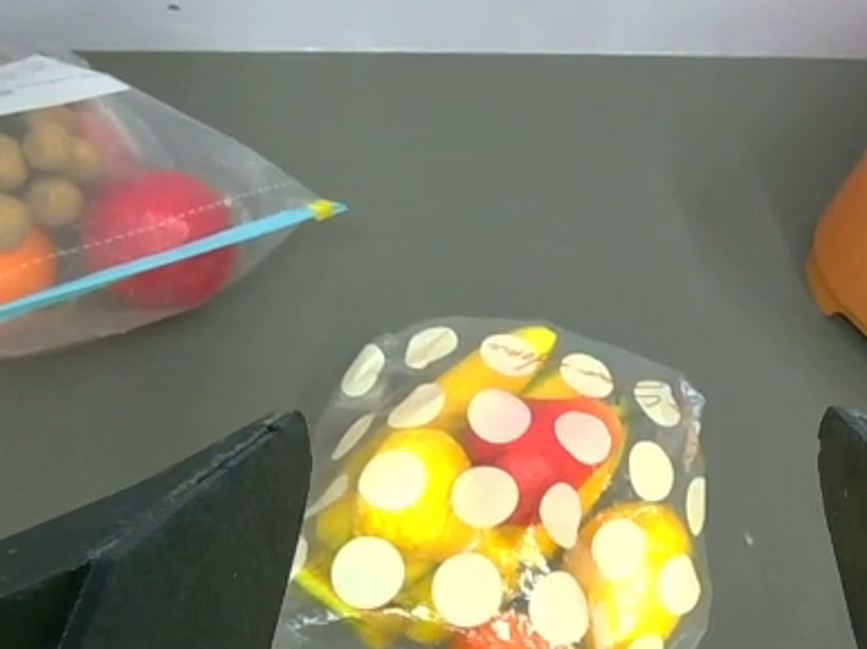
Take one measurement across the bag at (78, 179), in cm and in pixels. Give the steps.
Physical span ≈ 14.6 cm
Edge pixels: (73, 58), (85, 338)
Span in pixels = √((85 - 73)² + (338 - 58)²) = 280 px
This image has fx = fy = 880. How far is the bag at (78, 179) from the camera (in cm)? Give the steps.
Distance from the camera = focal length · physical span / span in pixels = 880 · 14.6 / 280 = 45.9 cm
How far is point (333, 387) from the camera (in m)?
0.505
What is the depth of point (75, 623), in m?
0.079
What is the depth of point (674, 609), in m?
0.425
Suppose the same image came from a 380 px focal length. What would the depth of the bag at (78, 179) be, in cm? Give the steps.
Distance from the camera = focal length · physical span / span in pixels = 380 · 14.6 / 280 = 19.8 cm
